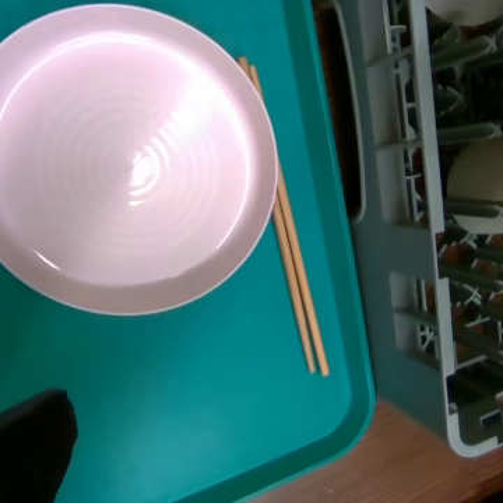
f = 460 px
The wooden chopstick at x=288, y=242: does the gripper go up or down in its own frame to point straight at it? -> Shift down.
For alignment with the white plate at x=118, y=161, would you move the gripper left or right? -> Should be left.
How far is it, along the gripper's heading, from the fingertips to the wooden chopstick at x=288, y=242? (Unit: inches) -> Something like 9.4 in.
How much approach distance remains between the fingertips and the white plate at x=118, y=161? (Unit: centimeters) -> The white plate at x=118, y=161 is 21.4 cm ahead.
